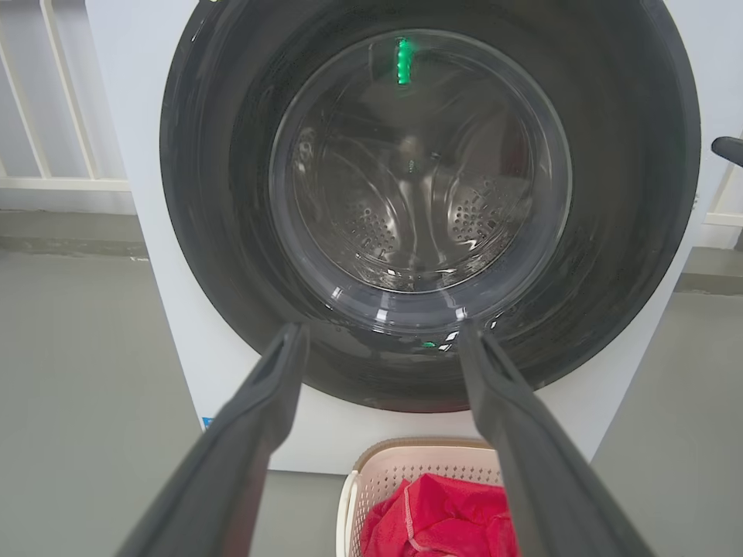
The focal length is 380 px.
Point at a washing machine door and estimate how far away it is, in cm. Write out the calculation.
Position in the image: (213, 233)
Endpoints: (167, 206), (692, 206)
Size in the image = 692 - 167 = 525 px
Real size ~ 47.3 cm
Distance = focal length * real size / size in the image = 380 * 47.3 / 525 = 34.2 cm
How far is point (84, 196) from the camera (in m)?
1.29
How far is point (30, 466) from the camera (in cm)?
60.5
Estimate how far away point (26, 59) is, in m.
1.02
